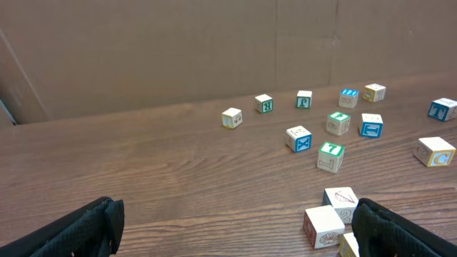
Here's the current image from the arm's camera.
The horizontal offset in the image from the tool tip to the block at [433, 150] is 0.28 m to the right.
Straight-line range from the fingertips to the yellow-faced cube at [232, 117]: 0.37 m.
Along where the gripper points, the separation between its tips and the block at [433, 150] is 0.20 m.
